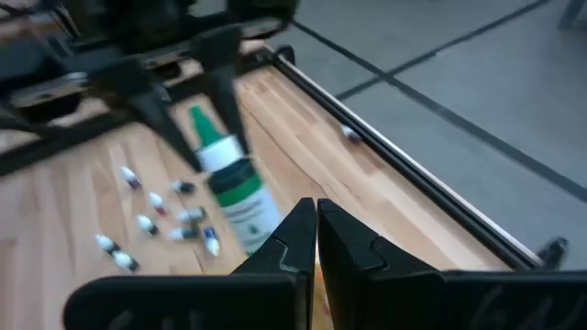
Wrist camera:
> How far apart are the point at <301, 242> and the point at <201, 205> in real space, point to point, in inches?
~19.0 inches
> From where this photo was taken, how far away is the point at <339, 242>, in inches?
Estimated at 3.1 inches.
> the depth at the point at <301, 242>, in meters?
Approximately 0.072 meters.
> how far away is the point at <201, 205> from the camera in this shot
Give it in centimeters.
52.5 centimeters from the camera.
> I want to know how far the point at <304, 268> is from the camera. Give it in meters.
I'd estimate 0.060 meters.
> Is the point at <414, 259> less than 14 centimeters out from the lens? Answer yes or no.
yes
